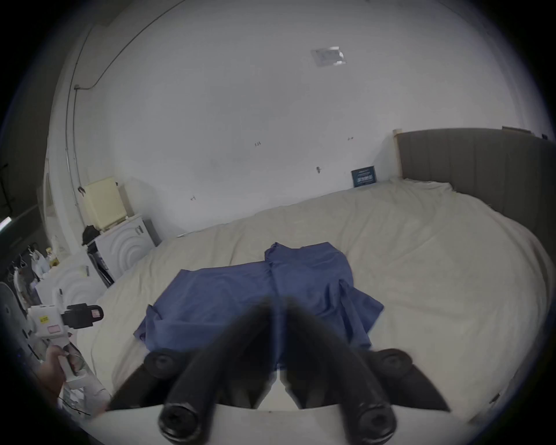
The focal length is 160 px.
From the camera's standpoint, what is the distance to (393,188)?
73.6cm

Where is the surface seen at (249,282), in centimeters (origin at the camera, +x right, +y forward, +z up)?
(-8.0, 44.3, -16.7)

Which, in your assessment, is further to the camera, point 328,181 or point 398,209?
point 328,181

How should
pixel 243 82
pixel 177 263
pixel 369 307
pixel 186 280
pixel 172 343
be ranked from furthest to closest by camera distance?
pixel 243 82, pixel 177 263, pixel 186 280, pixel 172 343, pixel 369 307

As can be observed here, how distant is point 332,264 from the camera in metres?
0.395

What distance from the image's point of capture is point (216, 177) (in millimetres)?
1132

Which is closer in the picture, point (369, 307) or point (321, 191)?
point (369, 307)

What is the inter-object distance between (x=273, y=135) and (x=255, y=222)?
58.6 centimetres

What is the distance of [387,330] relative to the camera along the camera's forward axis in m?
0.204

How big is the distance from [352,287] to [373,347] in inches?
5.09

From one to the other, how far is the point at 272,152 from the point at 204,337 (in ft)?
3.434

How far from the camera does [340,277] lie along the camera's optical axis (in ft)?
1.131

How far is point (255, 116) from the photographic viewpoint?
0.946 meters

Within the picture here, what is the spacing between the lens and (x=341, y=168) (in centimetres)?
102.2

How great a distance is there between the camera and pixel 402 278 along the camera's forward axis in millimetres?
283

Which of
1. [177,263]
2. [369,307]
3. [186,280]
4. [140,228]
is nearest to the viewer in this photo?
[369,307]

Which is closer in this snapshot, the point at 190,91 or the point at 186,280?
the point at 186,280

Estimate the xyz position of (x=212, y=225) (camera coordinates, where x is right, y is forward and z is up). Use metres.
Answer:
(-0.530, 1.279, -0.022)

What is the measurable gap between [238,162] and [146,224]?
3.853ft

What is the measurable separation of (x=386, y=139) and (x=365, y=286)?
3.583 feet

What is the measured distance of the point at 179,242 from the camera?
3.446 ft

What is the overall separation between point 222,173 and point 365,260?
1.069 meters

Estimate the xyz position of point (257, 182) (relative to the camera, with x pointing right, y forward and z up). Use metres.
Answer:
(-0.141, 1.117, 0.281)
